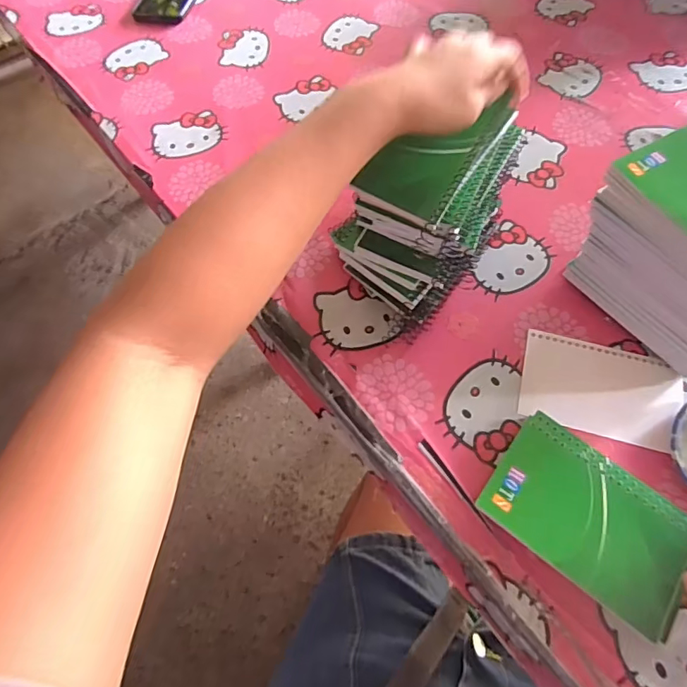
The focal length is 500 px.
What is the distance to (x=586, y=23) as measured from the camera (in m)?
0.622

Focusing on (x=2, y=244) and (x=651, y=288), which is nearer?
(x=651, y=288)

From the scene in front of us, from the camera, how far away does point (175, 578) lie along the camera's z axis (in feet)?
4.123

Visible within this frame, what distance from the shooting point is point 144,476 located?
229 millimetres

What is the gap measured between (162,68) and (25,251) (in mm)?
1233

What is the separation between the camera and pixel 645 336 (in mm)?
421

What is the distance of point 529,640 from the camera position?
0.364 meters

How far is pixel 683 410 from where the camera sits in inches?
15.33

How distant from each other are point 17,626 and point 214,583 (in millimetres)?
1139

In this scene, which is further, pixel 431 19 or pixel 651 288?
pixel 431 19

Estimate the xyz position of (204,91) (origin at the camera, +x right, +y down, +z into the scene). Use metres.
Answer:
(-0.175, -0.323, 0.609)

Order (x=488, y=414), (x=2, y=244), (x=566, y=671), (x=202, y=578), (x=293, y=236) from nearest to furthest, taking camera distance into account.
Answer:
(x=293, y=236) → (x=566, y=671) → (x=488, y=414) → (x=202, y=578) → (x=2, y=244)

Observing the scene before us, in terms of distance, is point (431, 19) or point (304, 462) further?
point (304, 462)

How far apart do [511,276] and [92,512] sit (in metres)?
0.386

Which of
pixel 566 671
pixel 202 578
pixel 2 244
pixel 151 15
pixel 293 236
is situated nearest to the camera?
pixel 293 236

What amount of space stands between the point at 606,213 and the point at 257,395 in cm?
112.3

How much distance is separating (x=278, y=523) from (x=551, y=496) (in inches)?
38.06

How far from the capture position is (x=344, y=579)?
0.568 meters

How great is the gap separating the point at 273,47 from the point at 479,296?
45.9cm

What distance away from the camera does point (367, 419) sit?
16.92 inches

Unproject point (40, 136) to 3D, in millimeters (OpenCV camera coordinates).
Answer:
(-846, -595, 1413)

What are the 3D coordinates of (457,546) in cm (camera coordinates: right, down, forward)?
(8.5, 14.1, 38.9)

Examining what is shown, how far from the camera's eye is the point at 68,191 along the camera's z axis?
1597 millimetres
